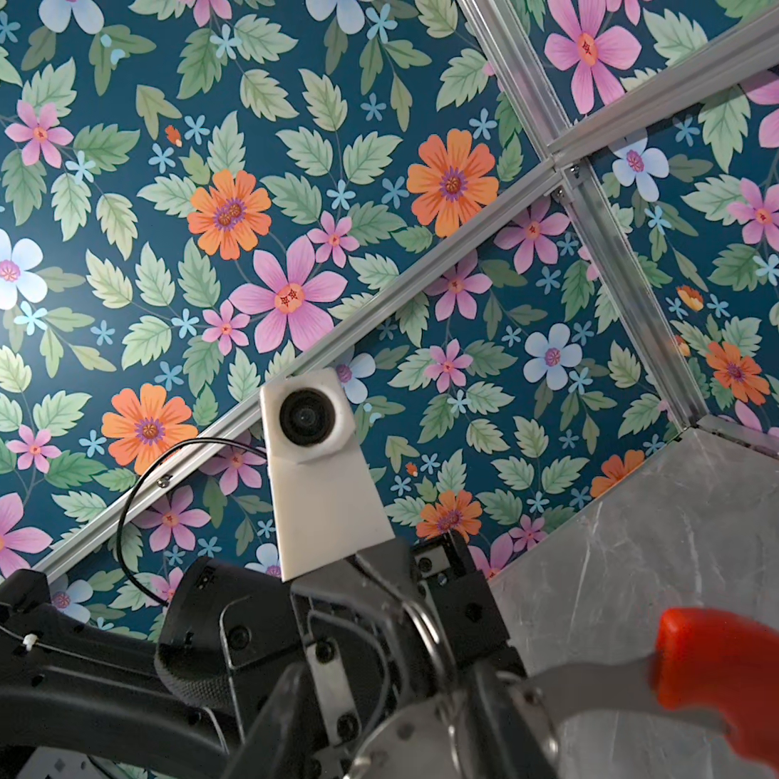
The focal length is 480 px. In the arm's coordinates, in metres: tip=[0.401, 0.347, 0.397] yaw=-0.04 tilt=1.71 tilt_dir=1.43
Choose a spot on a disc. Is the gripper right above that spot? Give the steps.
Disc: pixel (408, 770)
Going straight down, the gripper lands at: (406, 720)
Offset right in the image ≈ -0.002 m
Offset up in the image ≈ -0.006 m
Image right, in the arm's axes = (cos(yaw), sin(yaw)) = (cos(-0.04), sin(-0.04)) = (0.999, -0.040)
Image up, in the arm's axes = (-sin(yaw), cos(yaw)) = (0.040, 0.999)
Move = offset right × image right + offset up × image up = -0.002 × (0.999, -0.040) + (-0.006) × (0.040, 0.999) = (-0.002, -0.006) m
Target = tip + move = (0.401, 0.347) + (-0.002, -0.006) = (0.399, 0.341) m
Distance to move = √((-0.002)² + (-0.006)²) = 0.006 m
Lined up (within 0.02 m)? 0.006 < 0.02, so yes
